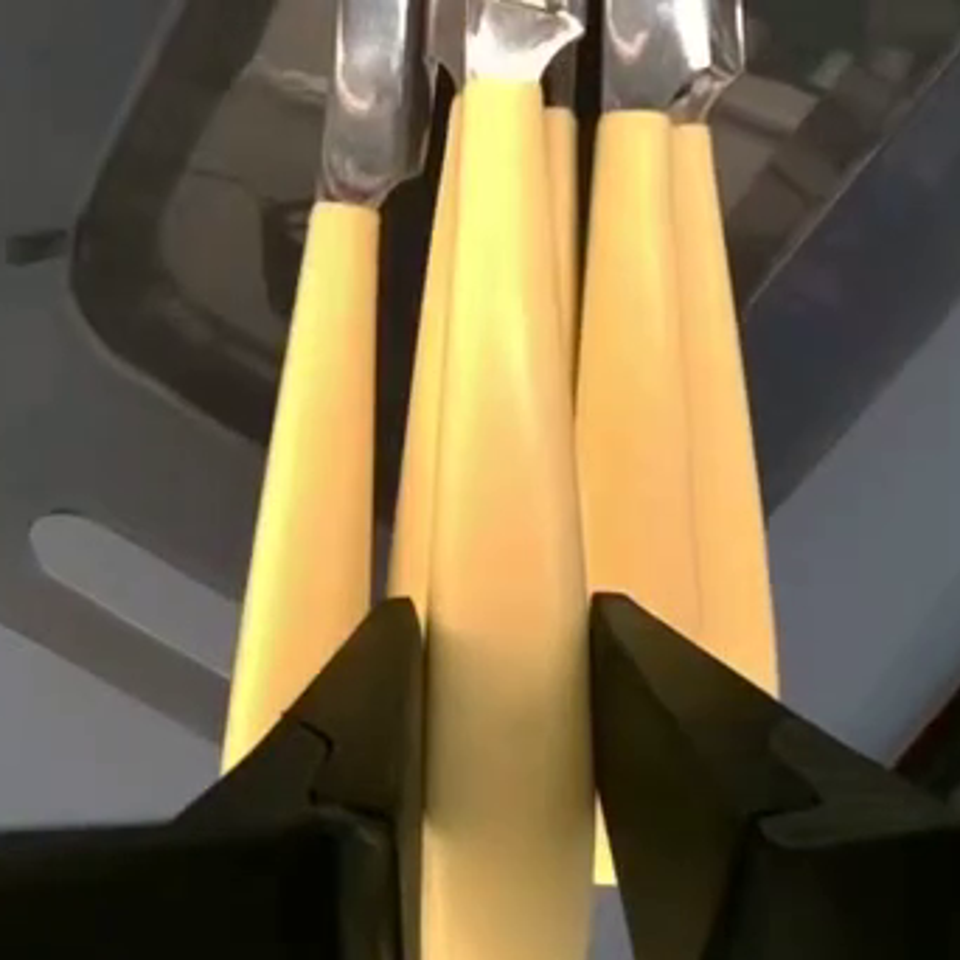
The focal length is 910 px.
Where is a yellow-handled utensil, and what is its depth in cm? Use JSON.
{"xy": [506, 840], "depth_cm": 9.3}
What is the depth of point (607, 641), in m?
0.094
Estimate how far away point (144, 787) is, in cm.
24.0
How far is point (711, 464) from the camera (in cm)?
12.4
